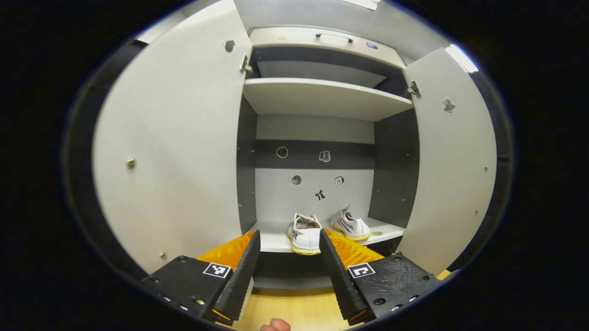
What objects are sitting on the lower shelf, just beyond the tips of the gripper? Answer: They are a pair of white shoes.
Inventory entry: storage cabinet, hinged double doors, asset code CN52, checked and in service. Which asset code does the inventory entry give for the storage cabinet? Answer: The storage cabinet's asset code is CN52.
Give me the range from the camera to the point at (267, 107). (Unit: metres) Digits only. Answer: 0.470
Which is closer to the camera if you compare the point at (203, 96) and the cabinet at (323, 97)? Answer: point at (203, 96)
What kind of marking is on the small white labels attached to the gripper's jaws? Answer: Black square fiducial-style codes
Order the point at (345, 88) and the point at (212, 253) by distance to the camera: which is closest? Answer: point at (212, 253)
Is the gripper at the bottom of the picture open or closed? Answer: The gripper is open, with a gap between its two jaws.
